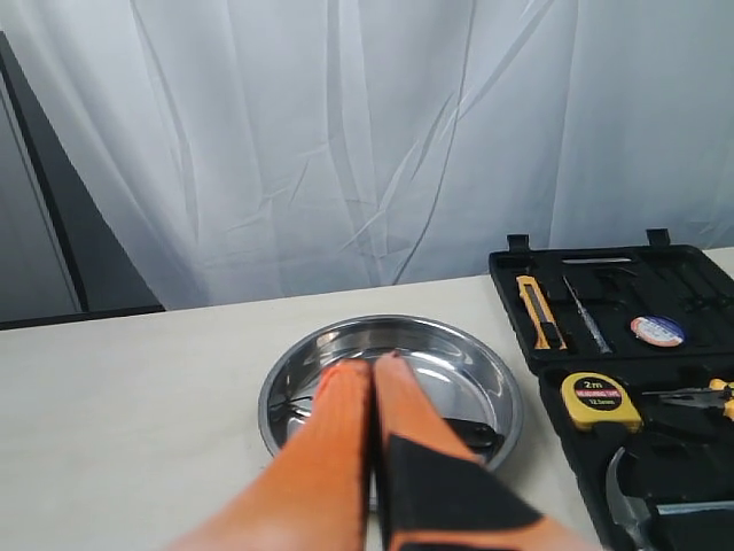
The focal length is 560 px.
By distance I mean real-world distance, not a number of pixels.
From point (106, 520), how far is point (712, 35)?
0.827 m

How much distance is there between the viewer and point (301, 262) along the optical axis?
2.619 feet

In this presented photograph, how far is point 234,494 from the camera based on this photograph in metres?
0.467

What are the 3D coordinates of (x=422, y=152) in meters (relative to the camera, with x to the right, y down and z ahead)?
(0.076, -0.130, 0.747)

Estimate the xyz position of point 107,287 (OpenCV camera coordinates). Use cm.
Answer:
(-48.2, 6.9, 106.2)

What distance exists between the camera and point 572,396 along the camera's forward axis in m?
0.510

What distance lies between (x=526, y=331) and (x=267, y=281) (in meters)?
0.370

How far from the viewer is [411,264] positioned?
829 mm

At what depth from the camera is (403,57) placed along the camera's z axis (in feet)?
2.233

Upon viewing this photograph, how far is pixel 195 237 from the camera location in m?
0.758

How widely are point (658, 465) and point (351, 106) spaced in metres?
0.499

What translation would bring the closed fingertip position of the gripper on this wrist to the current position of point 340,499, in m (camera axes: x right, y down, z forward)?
(-0.005, -0.002, -0.052)

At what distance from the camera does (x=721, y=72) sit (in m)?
0.727

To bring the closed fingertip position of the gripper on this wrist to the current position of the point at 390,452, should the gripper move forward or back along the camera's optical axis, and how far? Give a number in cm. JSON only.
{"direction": "back", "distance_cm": 3.9}

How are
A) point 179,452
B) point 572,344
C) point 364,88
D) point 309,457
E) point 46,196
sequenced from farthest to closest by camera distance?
point 46,196 → point 364,88 → point 572,344 → point 179,452 → point 309,457

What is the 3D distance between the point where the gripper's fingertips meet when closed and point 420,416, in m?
0.031

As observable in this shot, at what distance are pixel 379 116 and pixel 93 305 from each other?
70.7 cm

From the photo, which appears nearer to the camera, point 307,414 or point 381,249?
point 307,414

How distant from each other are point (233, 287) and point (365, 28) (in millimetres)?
387

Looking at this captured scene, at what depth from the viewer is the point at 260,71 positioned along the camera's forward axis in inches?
26.40

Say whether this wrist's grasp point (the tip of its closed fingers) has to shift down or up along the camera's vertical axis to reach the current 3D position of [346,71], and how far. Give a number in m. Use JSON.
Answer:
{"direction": "up", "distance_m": 0.247}

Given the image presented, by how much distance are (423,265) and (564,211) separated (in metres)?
0.215

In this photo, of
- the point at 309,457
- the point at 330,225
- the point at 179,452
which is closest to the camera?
the point at 309,457

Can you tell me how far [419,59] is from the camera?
2.243 feet

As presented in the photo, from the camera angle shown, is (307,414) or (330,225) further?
(330,225)

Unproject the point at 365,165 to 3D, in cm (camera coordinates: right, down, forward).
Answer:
(0.0, -11.2, 74.6)

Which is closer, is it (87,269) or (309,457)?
(309,457)
